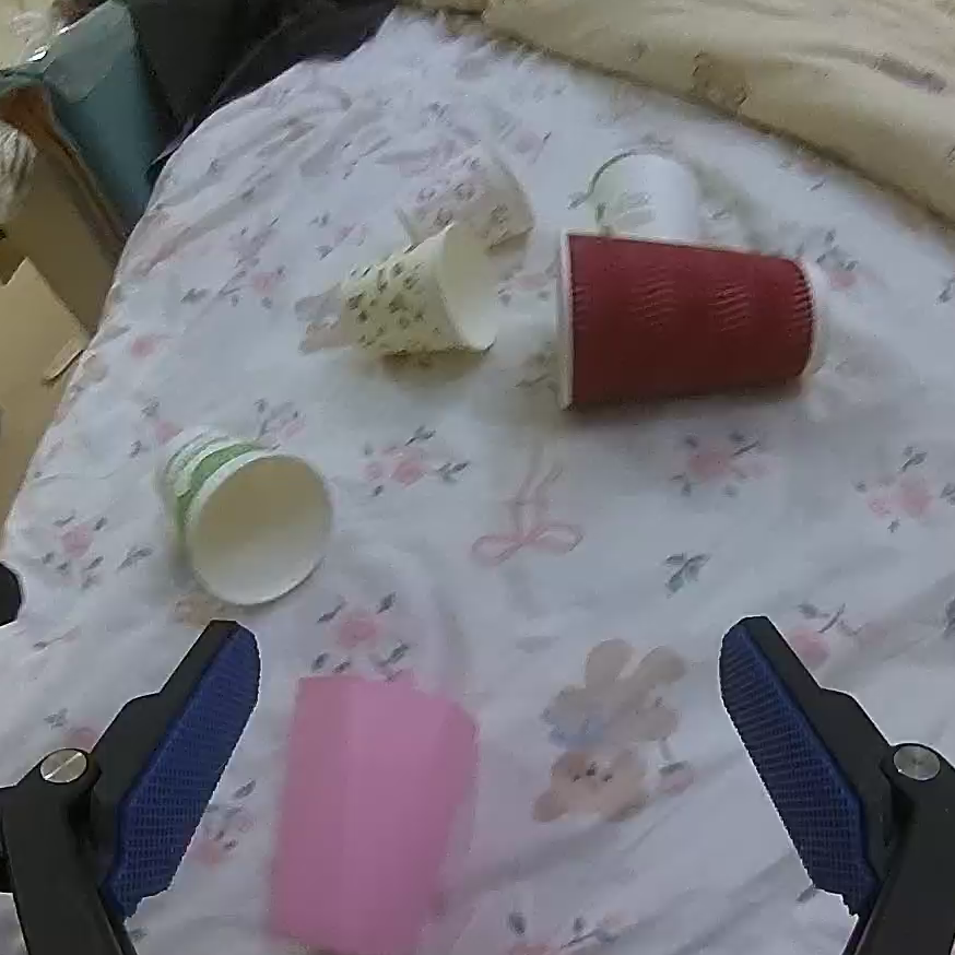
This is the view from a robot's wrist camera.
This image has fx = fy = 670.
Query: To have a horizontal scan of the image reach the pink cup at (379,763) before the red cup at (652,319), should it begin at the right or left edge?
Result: Left.
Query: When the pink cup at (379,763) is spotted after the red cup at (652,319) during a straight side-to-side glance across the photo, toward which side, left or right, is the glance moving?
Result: Left.
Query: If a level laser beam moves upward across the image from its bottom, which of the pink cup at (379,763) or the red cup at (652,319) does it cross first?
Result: The pink cup.
